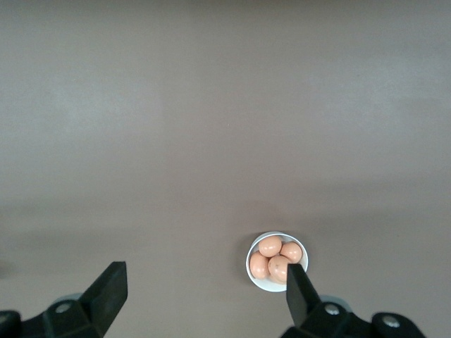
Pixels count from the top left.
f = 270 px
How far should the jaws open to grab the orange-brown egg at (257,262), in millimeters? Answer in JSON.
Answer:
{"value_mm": 33}
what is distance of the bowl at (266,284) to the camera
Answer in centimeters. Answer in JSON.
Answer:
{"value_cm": 52.2}
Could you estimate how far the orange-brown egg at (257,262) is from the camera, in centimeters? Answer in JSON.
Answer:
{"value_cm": 51.7}
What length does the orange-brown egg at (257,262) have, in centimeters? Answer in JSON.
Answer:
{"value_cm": 4.7}
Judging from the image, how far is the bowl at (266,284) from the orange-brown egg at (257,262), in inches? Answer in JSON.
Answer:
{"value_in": 1.9}
